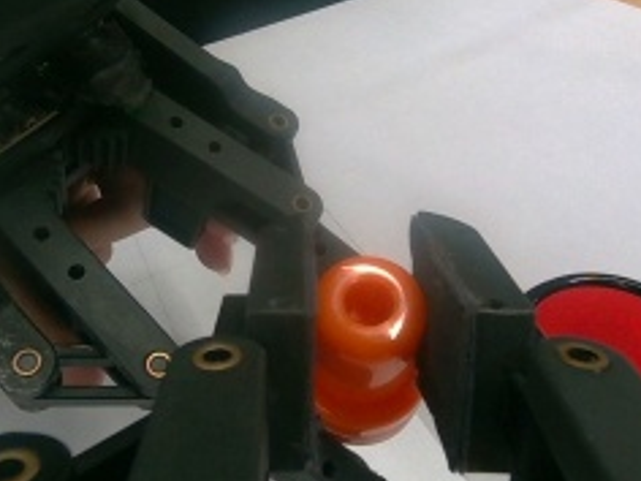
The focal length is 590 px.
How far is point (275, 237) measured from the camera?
0.100 m

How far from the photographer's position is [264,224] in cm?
12.9

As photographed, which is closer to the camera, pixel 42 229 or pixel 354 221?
pixel 42 229

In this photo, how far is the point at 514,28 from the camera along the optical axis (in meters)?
0.427

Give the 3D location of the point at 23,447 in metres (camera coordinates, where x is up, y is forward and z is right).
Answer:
(-0.021, 0.060, -0.031)

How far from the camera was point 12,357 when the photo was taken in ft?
0.324

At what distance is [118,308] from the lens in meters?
0.106

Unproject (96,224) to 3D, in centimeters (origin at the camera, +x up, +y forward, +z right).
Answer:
(0.5, 16.4, -6.3)

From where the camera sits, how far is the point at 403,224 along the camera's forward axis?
0.285 metres

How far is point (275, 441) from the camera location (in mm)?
75

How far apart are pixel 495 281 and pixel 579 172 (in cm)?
24.3

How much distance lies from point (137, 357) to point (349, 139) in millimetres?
261

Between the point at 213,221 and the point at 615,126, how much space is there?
267 mm

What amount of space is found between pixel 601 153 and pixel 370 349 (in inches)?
10.40

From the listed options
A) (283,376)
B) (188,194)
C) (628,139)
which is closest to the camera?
(283,376)

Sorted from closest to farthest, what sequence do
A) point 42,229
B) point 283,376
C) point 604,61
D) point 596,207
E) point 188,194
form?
point 283,376, point 42,229, point 188,194, point 596,207, point 604,61

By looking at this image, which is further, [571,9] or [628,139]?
[571,9]

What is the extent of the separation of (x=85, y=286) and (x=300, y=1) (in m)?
0.587

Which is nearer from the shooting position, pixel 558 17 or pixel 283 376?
pixel 283 376

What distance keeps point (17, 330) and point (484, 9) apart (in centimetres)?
44.6

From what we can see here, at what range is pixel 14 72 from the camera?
10.9 cm

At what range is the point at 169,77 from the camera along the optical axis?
0.135 meters

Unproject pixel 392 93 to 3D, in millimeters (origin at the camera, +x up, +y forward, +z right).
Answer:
(95, 380, 46)
